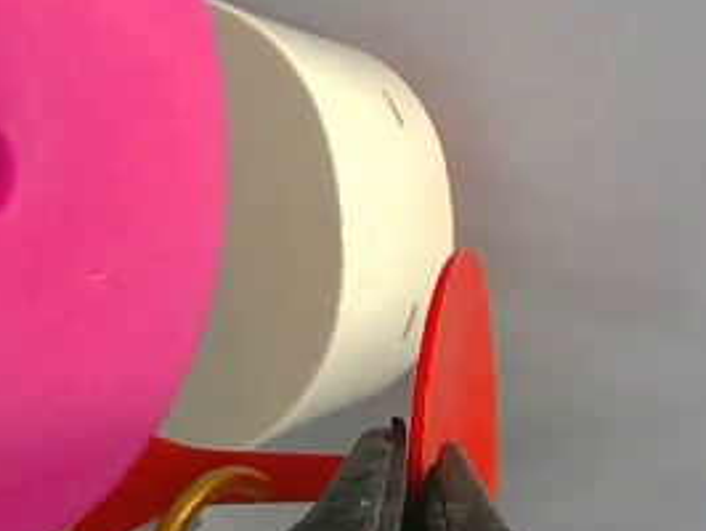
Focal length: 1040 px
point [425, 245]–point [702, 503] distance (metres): 0.26
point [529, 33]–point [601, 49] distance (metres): 0.04
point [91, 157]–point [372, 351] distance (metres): 0.42
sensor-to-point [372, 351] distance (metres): 0.53
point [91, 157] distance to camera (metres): 0.11
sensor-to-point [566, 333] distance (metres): 0.65
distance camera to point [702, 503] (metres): 0.64
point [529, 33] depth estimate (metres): 0.62
